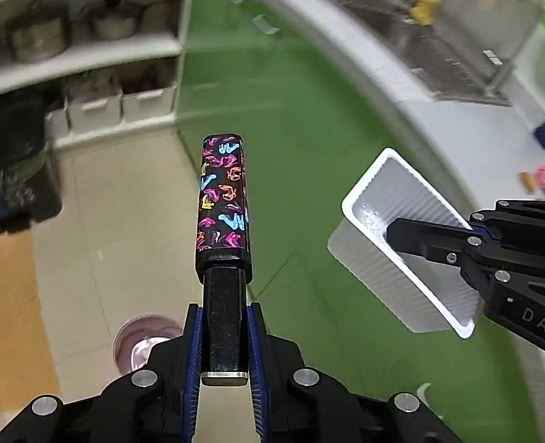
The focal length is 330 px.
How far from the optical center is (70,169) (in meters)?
1.102

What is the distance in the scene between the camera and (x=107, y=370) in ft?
2.616

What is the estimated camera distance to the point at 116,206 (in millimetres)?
1081

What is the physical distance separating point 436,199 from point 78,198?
120.7 cm

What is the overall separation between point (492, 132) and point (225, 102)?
63.7 cm

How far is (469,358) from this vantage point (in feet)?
1.112

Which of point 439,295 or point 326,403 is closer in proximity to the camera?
point 326,403

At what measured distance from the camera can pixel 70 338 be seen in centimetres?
80.5

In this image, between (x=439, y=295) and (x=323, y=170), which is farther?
(x=323, y=170)

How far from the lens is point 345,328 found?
23.52 inches

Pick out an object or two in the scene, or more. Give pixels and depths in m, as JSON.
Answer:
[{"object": "tiled floor", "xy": [115, 227], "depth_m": 1.038}, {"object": "counter", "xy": [481, 163], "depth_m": 0.356}]

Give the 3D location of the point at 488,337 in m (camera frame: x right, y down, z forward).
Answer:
(0.265, 0.132, 0.311)

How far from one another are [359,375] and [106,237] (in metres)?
0.893

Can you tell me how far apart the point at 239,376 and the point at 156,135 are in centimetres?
134.8

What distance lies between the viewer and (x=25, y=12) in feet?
2.292

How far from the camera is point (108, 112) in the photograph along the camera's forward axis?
3.508ft

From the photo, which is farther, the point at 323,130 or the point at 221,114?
the point at 221,114

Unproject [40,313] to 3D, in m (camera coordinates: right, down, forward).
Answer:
(-0.722, 0.289, 0.806)
